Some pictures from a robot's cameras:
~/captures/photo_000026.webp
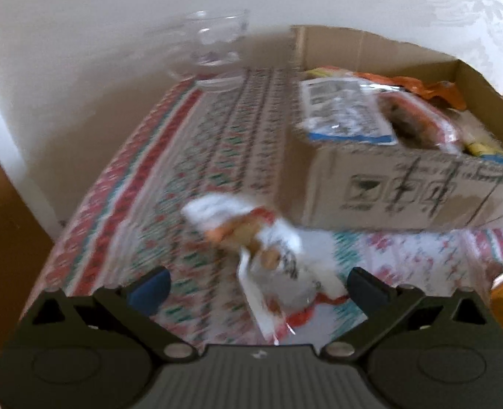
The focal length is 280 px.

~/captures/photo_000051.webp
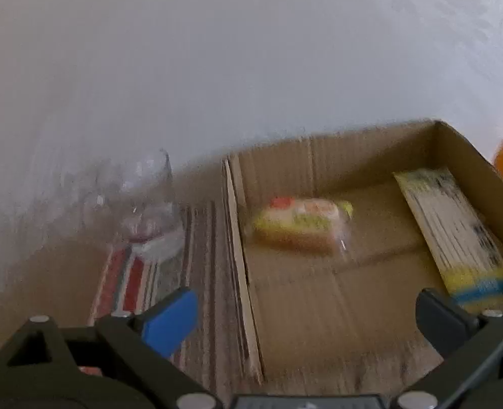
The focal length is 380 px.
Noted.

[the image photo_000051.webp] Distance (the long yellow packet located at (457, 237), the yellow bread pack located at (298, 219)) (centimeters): 15
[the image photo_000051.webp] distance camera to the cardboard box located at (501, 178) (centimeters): 28
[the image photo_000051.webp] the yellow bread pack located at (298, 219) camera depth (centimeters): 34
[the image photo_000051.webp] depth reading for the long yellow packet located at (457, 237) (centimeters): 29
